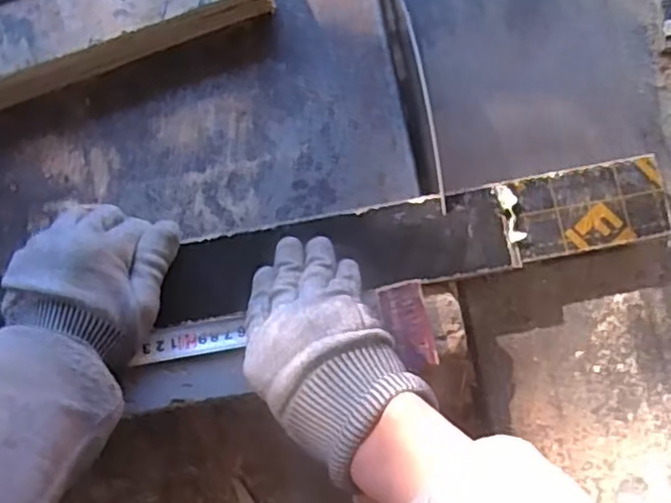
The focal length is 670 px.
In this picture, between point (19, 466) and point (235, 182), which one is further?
point (235, 182)

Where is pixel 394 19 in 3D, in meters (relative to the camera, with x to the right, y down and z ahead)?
(0.050, -0.197, 0.573)

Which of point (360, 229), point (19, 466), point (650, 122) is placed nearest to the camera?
point (19, 466)

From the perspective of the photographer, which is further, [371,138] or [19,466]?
[371,138]

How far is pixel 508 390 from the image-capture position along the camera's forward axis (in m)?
0.531

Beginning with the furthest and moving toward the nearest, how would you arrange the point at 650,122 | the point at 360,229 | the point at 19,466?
the point at 650,122 > the point at 360,229 > the point at 19,466

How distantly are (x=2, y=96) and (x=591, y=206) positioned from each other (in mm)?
480

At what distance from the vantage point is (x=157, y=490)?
57.6 cm

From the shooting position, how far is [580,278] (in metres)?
0.538

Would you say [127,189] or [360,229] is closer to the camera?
[360,229]

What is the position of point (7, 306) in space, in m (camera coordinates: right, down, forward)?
(-0.229, 0.038, 0.472)

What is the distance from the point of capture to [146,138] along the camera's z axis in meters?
0.575

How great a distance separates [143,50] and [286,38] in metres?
0.120

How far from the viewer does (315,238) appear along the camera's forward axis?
0.486m

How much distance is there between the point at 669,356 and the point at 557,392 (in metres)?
0.092

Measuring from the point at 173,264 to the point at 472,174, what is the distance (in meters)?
0.247

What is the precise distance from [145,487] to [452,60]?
446mm

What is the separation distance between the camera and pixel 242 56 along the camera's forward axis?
583 millimetres

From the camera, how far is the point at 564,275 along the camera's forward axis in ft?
1.763

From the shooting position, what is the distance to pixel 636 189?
0.509 metres

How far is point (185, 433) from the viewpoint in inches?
22.96

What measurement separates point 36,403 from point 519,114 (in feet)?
1.382

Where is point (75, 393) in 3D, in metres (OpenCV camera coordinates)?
(-0.163, 0.090, 0.426)
